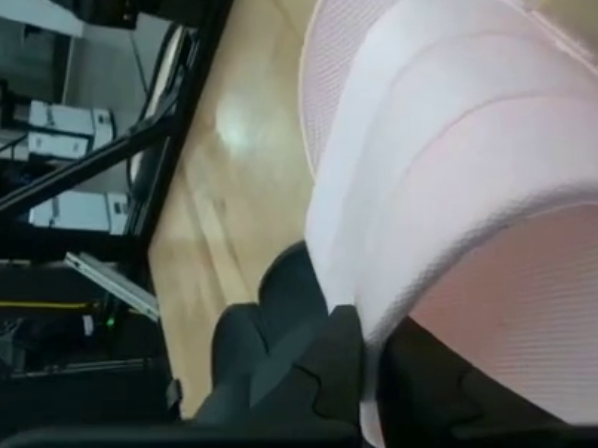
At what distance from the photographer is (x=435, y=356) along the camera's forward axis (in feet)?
0.24

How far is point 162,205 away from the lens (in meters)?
0.66

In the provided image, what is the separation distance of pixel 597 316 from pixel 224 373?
17.3cm

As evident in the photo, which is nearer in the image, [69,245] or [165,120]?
[165,120]

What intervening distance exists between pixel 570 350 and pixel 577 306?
0.041 feet

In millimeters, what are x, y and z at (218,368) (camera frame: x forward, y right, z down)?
(253, -42, 77)

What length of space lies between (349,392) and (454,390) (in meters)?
0.01

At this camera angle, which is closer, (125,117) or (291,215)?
(291,215)

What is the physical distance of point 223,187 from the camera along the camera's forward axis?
48.9 centimetres

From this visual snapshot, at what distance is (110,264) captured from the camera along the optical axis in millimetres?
694

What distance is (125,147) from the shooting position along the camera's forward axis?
58.3cm

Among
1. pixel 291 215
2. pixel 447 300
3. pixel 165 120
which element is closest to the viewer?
pixel 447 300

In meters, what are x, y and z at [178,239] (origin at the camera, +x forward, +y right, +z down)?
(0.598, -0.148, 0.020)

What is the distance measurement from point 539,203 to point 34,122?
5.33m

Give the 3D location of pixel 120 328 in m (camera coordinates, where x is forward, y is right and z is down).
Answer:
(0.852, -0.315, 0.186)

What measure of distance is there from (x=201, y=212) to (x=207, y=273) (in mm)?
70

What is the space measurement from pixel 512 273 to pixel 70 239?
0.65m

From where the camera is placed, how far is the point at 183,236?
0.59 m

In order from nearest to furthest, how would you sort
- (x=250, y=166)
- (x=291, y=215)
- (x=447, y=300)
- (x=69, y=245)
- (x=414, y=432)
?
(x=414, y=432) → (x=447, y=300) → (x=291, y=215) → (x=250, y=166) → (x=69, y=245)

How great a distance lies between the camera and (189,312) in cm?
55.2

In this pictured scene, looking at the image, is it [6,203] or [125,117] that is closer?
[6,203]

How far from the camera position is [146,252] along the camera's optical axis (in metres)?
0.71

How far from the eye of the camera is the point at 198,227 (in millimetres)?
544
